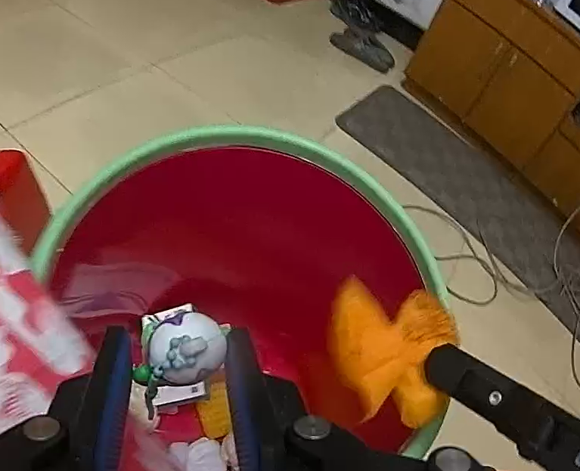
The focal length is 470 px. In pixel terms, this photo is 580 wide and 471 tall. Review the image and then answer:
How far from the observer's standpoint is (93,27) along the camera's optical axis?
127.2cm

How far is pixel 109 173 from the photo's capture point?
0.26 metres

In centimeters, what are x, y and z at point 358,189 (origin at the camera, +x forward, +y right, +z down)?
(31.3, 4.7, -3.1)

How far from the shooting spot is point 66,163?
2.989 feet

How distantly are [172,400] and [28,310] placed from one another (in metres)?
0.25

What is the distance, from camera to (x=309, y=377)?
1.329ft

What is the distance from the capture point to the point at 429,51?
1562 millimetres

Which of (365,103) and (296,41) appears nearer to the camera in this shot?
(365,103)

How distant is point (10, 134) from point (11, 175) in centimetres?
76.6

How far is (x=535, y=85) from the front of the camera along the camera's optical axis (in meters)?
1.38

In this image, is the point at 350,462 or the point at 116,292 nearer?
the point at 350,462

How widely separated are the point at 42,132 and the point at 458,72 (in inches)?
53.93

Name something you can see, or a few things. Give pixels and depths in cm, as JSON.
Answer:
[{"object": "wooden cabinet", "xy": [515, 77], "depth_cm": 141.2}]

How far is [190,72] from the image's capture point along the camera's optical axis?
4.201 ft

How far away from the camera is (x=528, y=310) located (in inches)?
47.41

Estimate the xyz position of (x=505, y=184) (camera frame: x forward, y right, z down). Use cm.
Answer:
(157.0, 80.0, -17.3)

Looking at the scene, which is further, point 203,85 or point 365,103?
point 365,103

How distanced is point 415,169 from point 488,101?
18.02 inches
